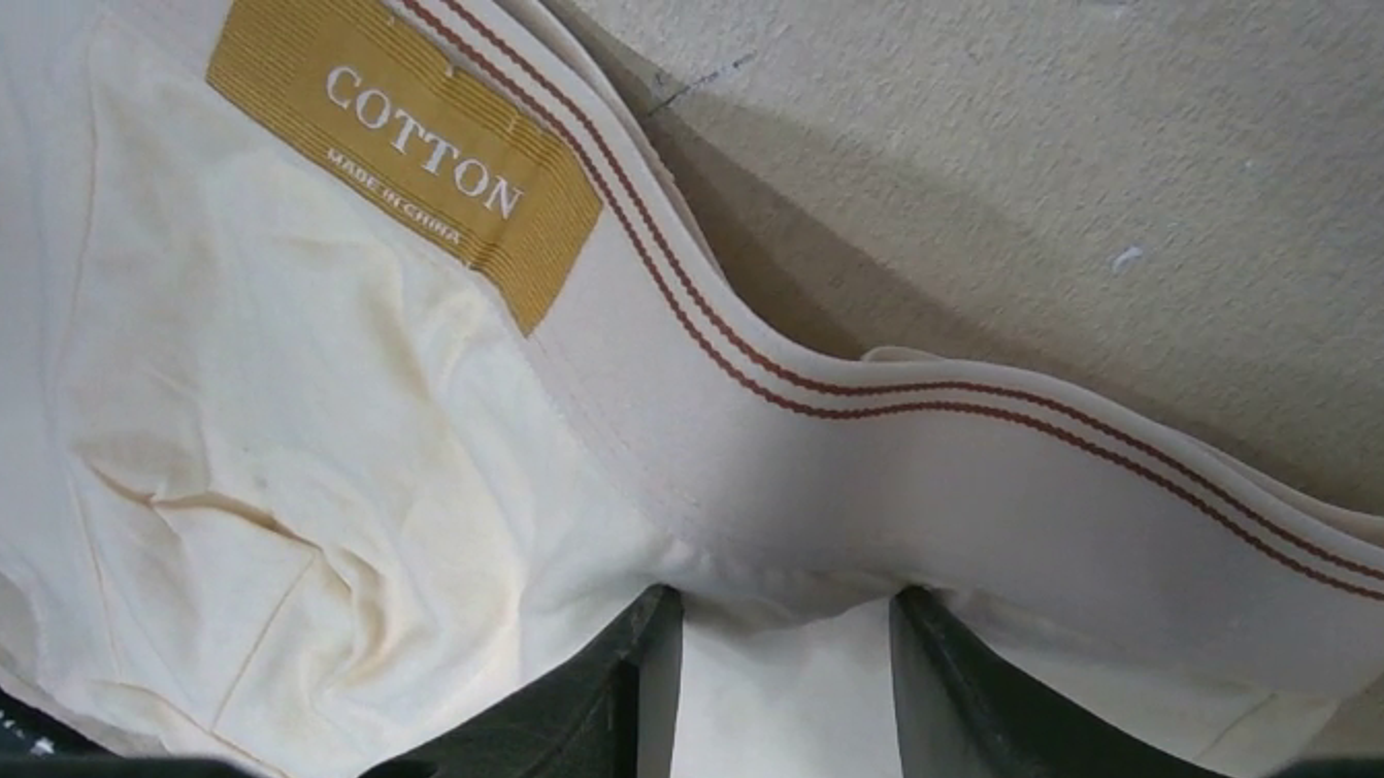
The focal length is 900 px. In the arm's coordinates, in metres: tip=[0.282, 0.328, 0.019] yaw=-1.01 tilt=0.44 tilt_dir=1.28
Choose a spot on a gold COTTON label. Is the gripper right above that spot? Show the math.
Gold COTTON label: pixel (333, 73)
Going straight down, the gripper lands at: (786, 601)
Gap right in the image ≈ -0.059 m
Gap up in the image ≈ 0.079 m
Image right, in the arm's axes = (cos(yaw), sin(yaw)) = (cos(-1.01), sin(-1.01)) = (0.532, -0.847)
Image up, in the arm's axes = (-sin(yaw), cos(yaw)) = (0.847, 0.532)
Move = gap right × image right + gap up × image up = -0.059 × (0.532, -0.847) + 0.079 × (0.847, 0.532) = (0.036, 0.092) m
Goal = tip + move = (0.282, 0.328) + (0.036, 0.092) = (0.318, 0.420) m
Length of the move = √(0.036² + 0.092²) = 0.099 m
Lined up (within 0.02 m)? 0.099 ≥ 0.02, so no
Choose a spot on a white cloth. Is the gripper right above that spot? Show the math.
White cloth: pixel (320, 496)
Going straight down, the gripper lands at: (786, 601)
Gap right in the image ≈ -0.095 m
Gap up in the image ≈ 0.003 m
Image right, in the arm's axes = (cos(yaw), sin(yaw)) = (cos(-1.01), sin(-1.01)) = (0.532, -0.847)
Image up, in the arm's axes = (-sin(yaw), cos(yaw)) = (0.847, 0.532)
Move = gap right × image right + gap up × image up = -0.095 × (0.532, -0.847) + 0.003 × (0.847, 0.532) = (-0.048, 0.082) m
Goal = tip + move = (0.282, 0.328) + (-0.048, 0.082) = (0.234, 0.410) m
Length of the move = √((-0.048)² + 0.082²) = 0.095 m
Lined up (within 0.02 m)? 0.095 ≥ 0.02, so no
